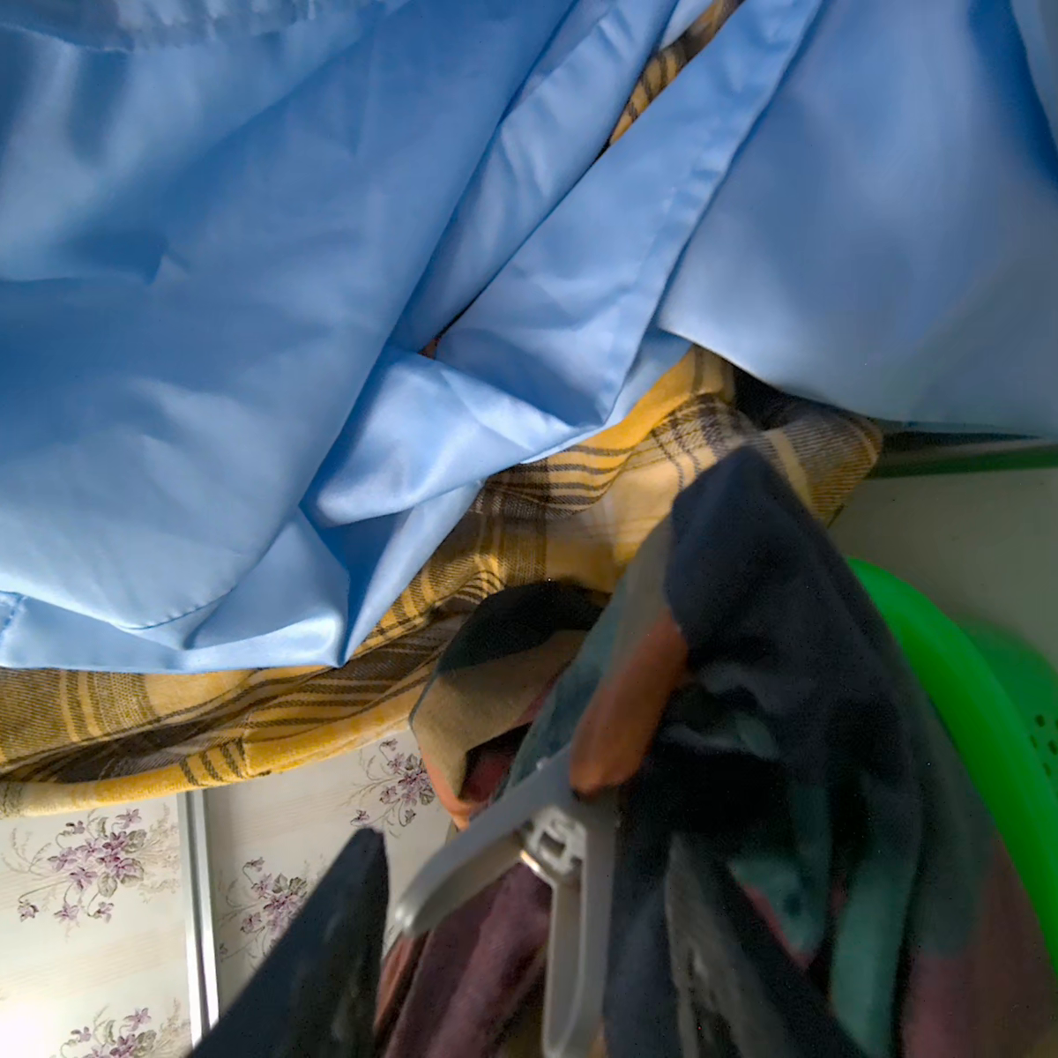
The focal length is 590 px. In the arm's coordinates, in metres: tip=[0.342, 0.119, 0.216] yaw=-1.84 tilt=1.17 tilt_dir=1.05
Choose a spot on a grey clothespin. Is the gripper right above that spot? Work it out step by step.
Grey clothespin: at (541, 828)
Where the gripper would land: (981, 711)
Error right in the picture: about 0.001 m
Error up in the picture: about 0.005 m, ignoring height (the point only appears below the landing spot because of the viewpoint)
Picture right, in the arm's axes = (cos(yaw), sin(yaw)) = (cos(-1.84), sin(-1.84)) = (-0.266, -0.964)
Picture up, in the arm's axes = (-sin(yaw), cos(yaw)) = (0.964, -0.266)
Move = error right * picture right + error up * picture up = 0.001 * (-0.266, -0.964) + 0.005 * (0.964, -0.266) = (0.005, -0.002) m
New position = tip + move = (0.342, 0.119) + (0.005, -0.002) = (0.347, 0.117) m
Distance to move = sqrt(0.005^2 + (-0.002)^2) = 0.005 m
Lined up (within 0.02 m)? 0.005 < 0.02, so yes
